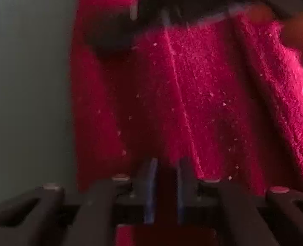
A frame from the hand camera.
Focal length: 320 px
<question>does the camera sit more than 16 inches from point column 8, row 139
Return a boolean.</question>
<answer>False</answer>
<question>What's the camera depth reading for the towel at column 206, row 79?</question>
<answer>Looking through the camera, the towel at column 206, row 79 is about 7.8 inches away.</answer>
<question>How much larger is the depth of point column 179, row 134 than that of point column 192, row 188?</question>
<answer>Point column 179, row 134 sits deeper in the scene than point column 192, row 188, by 2.6 inches.</answer>
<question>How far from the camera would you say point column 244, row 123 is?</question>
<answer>From the viewpoint of this photo, point column 244, row 123 is 7.2 inches away.</answer>
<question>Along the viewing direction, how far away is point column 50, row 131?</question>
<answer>Point column 50, row 131 appears at a camera distance of 6.8 inches.</answer>
